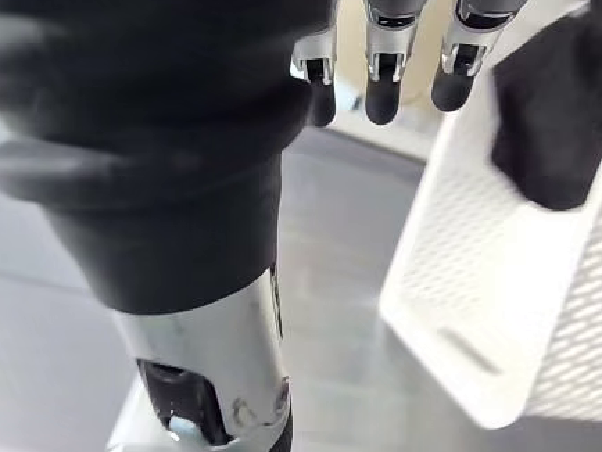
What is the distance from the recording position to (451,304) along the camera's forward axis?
0.504 m

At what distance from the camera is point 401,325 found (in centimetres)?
48.5

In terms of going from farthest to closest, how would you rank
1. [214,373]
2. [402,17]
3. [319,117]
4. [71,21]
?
[319,117] > [402,17] > [214,373] > [71,21]

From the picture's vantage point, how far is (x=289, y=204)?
2.169ft

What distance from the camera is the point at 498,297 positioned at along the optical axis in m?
0.487

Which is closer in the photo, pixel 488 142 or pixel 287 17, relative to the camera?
pixel 287 17

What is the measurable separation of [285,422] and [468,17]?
0.119 m

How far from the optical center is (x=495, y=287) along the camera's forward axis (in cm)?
49.3

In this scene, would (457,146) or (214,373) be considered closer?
(214,373)

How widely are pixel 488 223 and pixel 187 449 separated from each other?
478 millimetres

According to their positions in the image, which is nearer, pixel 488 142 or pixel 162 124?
pixel 162 124

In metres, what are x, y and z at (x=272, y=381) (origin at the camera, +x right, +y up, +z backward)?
(-0.005, -0.027, -0.075)

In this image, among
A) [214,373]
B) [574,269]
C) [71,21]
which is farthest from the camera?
[574,269]

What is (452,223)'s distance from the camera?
494 mm

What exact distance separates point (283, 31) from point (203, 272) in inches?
1.29

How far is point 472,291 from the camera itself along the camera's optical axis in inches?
19.58

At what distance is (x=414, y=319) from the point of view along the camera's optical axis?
482mm

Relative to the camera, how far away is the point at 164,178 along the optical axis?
5.0cm

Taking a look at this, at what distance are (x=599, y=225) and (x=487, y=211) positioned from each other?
0.756 ft

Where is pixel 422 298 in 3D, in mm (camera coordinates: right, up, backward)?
(150, -90, -507)

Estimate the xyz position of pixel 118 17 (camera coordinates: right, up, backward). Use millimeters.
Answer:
(-17, 20, -41)

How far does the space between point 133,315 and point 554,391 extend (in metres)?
0.309
